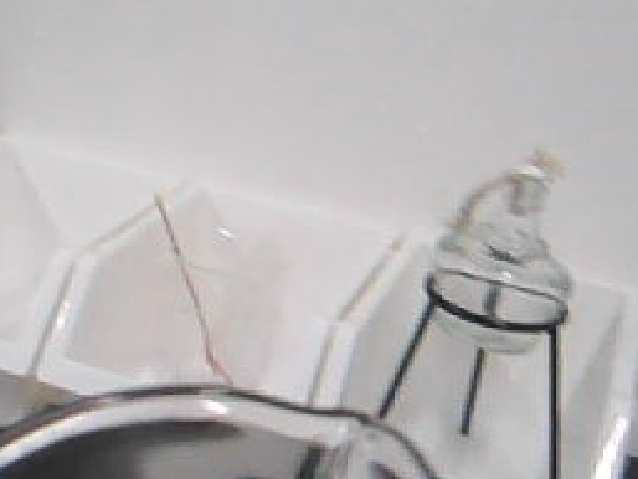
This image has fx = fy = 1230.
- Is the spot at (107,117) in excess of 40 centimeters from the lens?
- yes
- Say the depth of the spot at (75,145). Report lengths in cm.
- The depth is 88.8 centimeters.
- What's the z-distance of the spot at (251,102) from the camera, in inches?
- I'd say 33.0 inches.
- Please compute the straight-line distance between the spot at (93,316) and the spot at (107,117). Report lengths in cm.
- Straight line: 21.9 centimeters.
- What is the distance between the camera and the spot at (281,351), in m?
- 0.809 meters from the camera.
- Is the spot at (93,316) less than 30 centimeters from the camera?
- no
